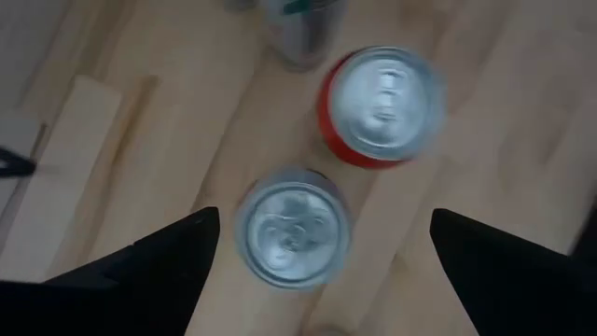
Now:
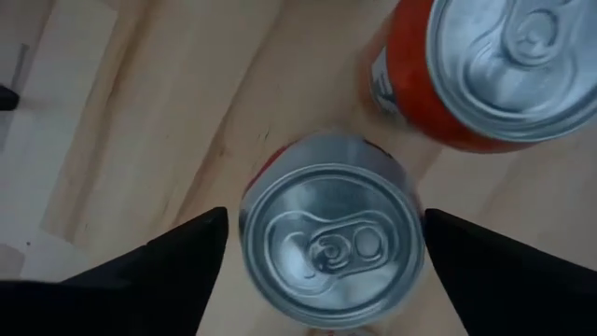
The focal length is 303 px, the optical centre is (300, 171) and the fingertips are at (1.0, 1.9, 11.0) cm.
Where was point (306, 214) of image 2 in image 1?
[278, 215]
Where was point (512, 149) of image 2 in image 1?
[389, 166]
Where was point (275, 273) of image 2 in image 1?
[262, 258]
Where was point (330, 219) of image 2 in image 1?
[293, 217]
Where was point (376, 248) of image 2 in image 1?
[322, 235]
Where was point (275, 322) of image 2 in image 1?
out of view
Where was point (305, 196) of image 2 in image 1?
[277, 204]
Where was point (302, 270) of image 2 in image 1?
[279, 253]
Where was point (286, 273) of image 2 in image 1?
[269, 257]
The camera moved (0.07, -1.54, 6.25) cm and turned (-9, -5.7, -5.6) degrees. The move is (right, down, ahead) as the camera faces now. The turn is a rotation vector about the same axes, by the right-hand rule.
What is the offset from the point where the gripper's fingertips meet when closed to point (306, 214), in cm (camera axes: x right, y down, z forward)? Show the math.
In image 1: (278, 215)
Lens distortion: small
Corrected for the turn = (278, 215) rotated by (9, 5.7, 5.6) degrees = (306, 166)
Shift in y = 166 − 214 = -48 px
Pixels from centre = 166 − 171 = -5 px
Depth = (focal length × move down − pixels from centre × move ahead) / shift = (303 × (-1.54) − (-5) × 6.25) / (-48) = (-466.62 − (-31.25)) / (-48) = -435.37 / (-48) = 9.1 cm
Right of the camera = (x − centre x) × depth / focal length = (306 − 300) × 9.1 / 303 = 0.2 cm
Down from the camera = (y − centre y) × depth / focal length = (214 − 171) × 9.1 / 303 = 1.3 cm
Offset = (right, down, depth) − fingertips = (0.2, 1.3, 9.1) − (1.0, 1.9, 11.0) = (-0.8, -0.6, -1.9) cm
Between the fingers? maybe
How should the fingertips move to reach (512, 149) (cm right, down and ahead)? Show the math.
In image 1: (389, 166)
Lens distortion: small
Corrected for the turn = (389, 166) rotated by (9, 5.7, 5.6) degrees = (427, 128)
Shift in x = 427 − 512 = -85 px
Pixels from centre = 427 − 300 = 127 px
Depth = (focal length × move right − pixels from centre × move ahead) / shift = (303 × 0.07 − 127 × 6.25) / (-85) = (21.21 − 793.75) / (-85) = -772.54 / (-85) = 9.1 cm
Right of the camera = (x − centre x) × depth / focal length = (512 − 300) × 9.1 / 303 = 6.4 cm
Down from the camera = (y − centre y) × depth / focal length = (149 − 171) × 9.1 / 303 = -0.7 cm
Offset = (right, down, depth) − fingertips = (6.4, -0.7, 9.1) − (1.0, 1.9, 11.0) = (5.4, -2.6, -1.9) cm
Between the fingers? no
